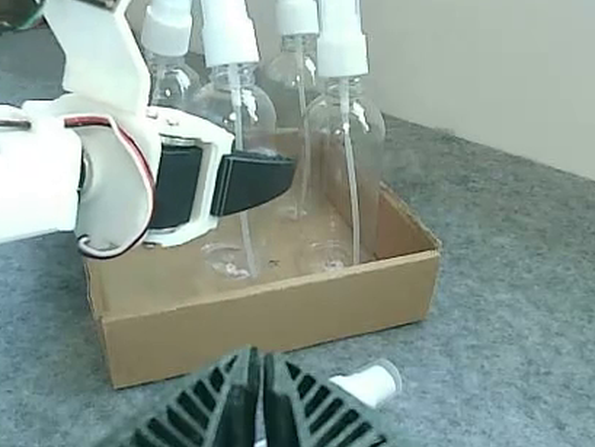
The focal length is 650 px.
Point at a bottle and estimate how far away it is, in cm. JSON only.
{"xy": [345, 125], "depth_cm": 30.3}
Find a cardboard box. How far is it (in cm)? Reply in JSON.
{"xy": [168, 315], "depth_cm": 25.9}
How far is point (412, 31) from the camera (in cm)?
49.4
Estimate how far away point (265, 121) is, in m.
0.293
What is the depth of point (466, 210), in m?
0.412
